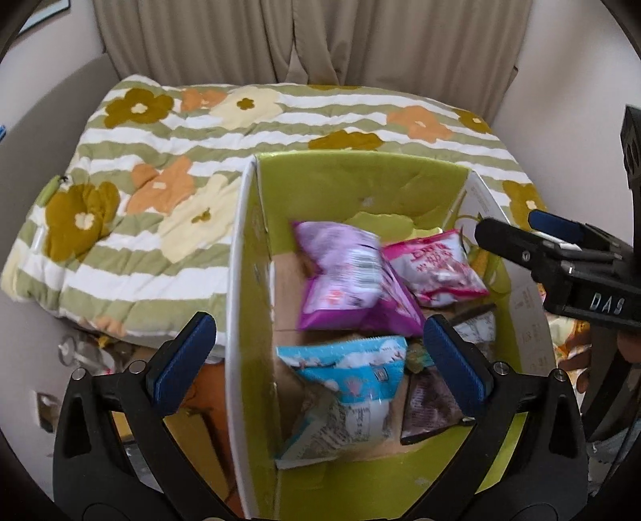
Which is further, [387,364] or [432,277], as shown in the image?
[432,277]

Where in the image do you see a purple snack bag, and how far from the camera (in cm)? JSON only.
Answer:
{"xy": [348, 281], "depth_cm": 19.0}

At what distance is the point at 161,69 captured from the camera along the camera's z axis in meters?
0.773

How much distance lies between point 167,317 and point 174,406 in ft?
1.449

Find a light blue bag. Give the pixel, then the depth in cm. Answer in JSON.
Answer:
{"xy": [352, 365], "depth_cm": 17.3}

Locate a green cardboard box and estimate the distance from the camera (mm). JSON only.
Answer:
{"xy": [360, 188], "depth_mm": 262}

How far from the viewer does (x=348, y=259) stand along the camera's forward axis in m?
0.202

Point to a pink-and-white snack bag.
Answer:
[432,269]

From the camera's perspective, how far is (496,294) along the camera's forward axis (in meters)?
0.221

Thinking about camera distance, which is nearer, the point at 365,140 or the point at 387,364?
the point at 387,364

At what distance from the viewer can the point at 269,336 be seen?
0.227m

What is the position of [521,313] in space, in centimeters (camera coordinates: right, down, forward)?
(20.3, 6.6, 18.4)

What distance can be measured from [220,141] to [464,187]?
73.9cm

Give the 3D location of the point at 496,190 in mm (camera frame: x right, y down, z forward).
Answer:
(625, -208, 710)

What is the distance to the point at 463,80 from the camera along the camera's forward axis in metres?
0.963

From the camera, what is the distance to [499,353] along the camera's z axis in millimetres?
202

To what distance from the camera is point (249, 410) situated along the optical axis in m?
0.123

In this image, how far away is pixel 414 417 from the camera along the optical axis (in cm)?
19.8

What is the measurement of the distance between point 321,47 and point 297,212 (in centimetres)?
100.9

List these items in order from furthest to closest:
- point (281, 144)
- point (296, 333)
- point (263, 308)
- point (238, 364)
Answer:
1. point (281, 144)
2. point (296, 333)
3. point (263, 308)
4. point (238, 364)

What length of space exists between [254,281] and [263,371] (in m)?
0.076

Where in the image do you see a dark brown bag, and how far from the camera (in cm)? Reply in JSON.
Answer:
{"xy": [432, 405], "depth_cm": 19.5}
